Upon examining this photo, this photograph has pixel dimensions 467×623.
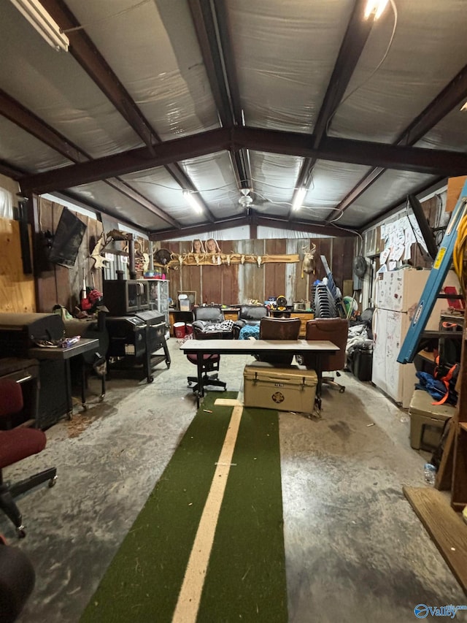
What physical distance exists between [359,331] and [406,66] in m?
4.09

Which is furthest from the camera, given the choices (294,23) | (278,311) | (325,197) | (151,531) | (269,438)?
(278,311)

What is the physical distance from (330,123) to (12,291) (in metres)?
4.37

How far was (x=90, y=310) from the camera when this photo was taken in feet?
15.0

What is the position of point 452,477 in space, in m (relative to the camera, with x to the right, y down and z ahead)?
(1.49, 1.13, 1.89)

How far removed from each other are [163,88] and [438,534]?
4.14 metres

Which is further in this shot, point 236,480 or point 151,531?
point 236,480

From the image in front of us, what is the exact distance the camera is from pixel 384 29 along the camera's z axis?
1.97 m

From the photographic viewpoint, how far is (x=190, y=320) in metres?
8.04

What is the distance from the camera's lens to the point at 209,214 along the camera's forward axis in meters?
7.34

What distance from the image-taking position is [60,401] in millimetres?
3037

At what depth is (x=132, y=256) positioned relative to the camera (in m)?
5.44

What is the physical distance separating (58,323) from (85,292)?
1.84 metres

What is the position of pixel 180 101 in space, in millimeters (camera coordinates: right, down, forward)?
(-572, -2270, 2992)

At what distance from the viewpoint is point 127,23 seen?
2016 mm

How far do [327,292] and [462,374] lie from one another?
520cm

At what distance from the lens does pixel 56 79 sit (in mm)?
2391

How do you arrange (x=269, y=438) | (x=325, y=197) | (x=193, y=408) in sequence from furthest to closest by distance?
(x=325, y=197)
(x=193, y=408)
(x=269, y=438)

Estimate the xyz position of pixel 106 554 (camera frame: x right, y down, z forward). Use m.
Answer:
(-0.70, 1.34, 1.53)

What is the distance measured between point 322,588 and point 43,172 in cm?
509

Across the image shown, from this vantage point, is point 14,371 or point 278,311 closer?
point 14,371

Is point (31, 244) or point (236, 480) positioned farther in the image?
point (31, 244)

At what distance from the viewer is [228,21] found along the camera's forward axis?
6.85 feet
